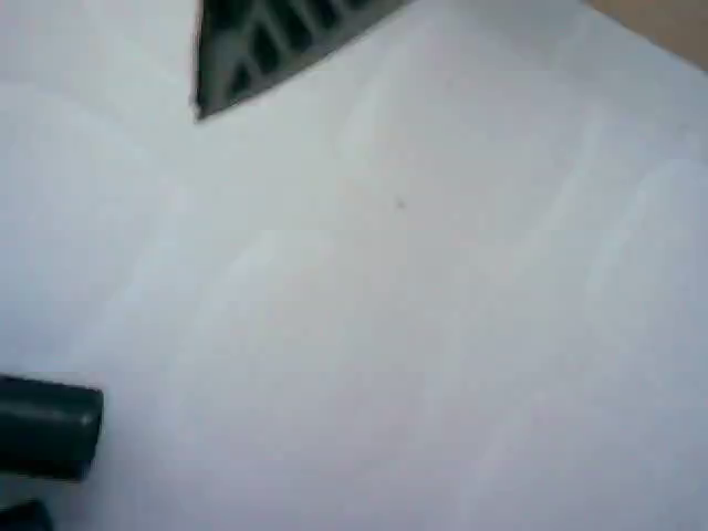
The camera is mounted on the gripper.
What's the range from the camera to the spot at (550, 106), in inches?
9.6 inches.
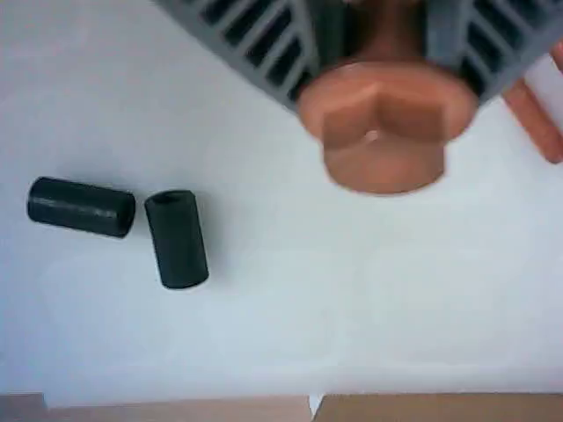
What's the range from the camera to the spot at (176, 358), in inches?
9.4 inches.
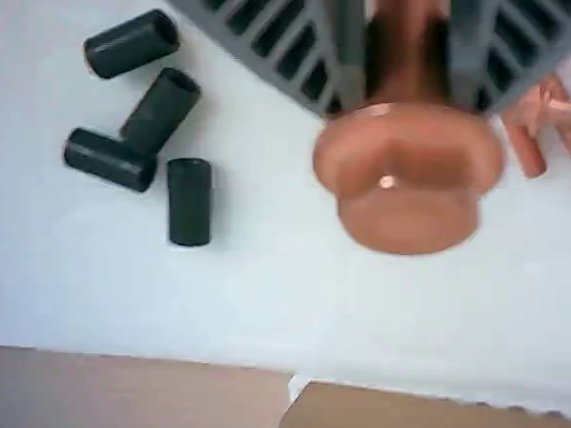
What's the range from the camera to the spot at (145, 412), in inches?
12.1 inches.
